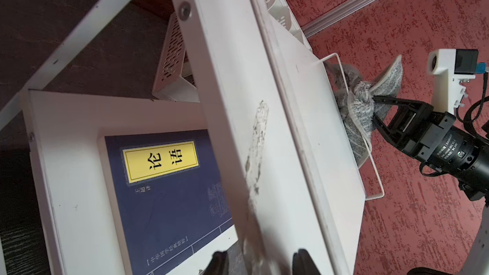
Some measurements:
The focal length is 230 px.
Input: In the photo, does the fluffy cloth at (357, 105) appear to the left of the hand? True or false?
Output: False
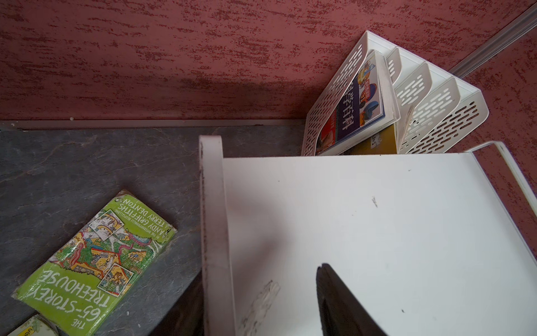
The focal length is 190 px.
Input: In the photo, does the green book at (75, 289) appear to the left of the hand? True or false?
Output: True
